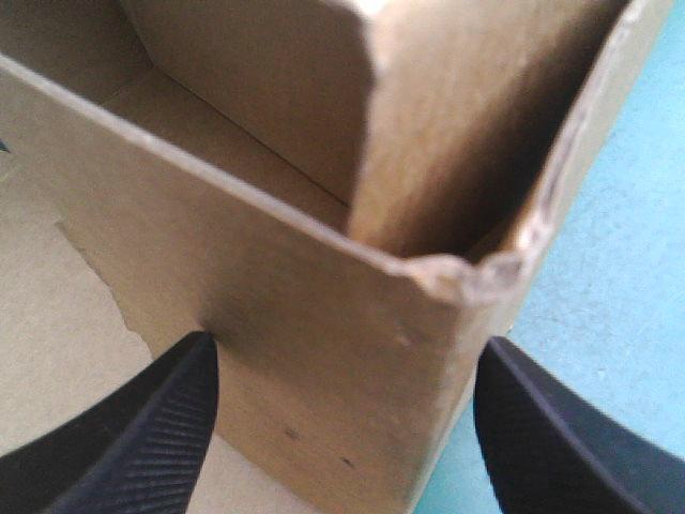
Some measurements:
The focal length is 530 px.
distance camera to the spot at pixel (132, 90) = 31 centimeters
distance camera to the spot at pixel (344, 380) = 10 centimeters
distance camera to the spot at pixel (681, 474) = 7 centimeters
distance camera to the spot at pixel (133, 337) = 26 centimeters
distance camera to the spot at pixel (331, 485) = 17 centimeters
